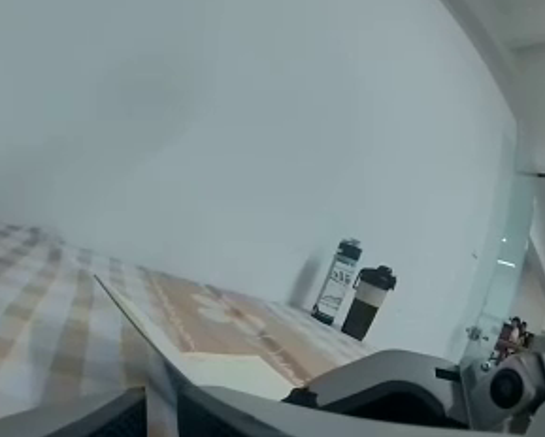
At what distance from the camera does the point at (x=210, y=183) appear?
About 72.2 cm from the camera.
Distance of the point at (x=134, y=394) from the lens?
The point at (x=134, y=394) sits about 8.3 cm away.
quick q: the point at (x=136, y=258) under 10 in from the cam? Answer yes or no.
no
